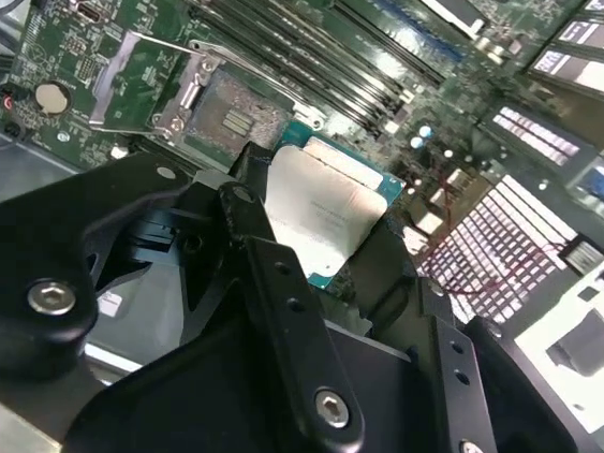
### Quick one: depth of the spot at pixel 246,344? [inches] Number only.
3

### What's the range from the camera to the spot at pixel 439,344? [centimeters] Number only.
9

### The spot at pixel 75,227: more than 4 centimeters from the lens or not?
Yes.

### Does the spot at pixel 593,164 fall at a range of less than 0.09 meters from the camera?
No.

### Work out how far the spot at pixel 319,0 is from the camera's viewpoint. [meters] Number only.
0.26

